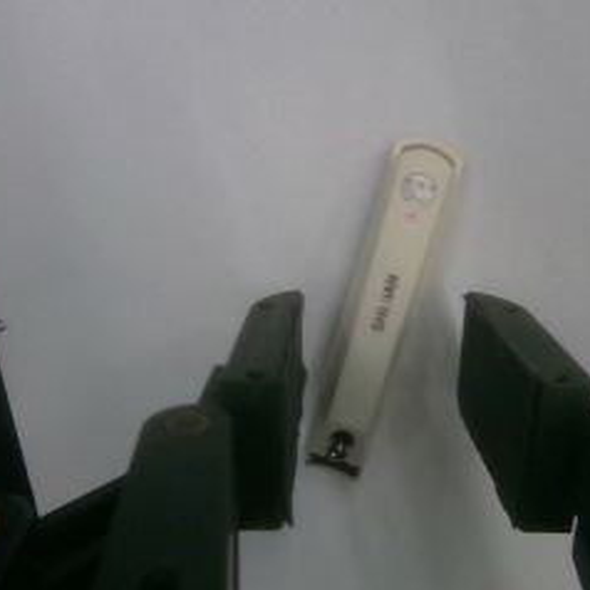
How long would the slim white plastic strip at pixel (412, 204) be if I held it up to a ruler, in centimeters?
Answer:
About 7 cm.
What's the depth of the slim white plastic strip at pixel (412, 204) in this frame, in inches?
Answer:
It's about 5 in away.
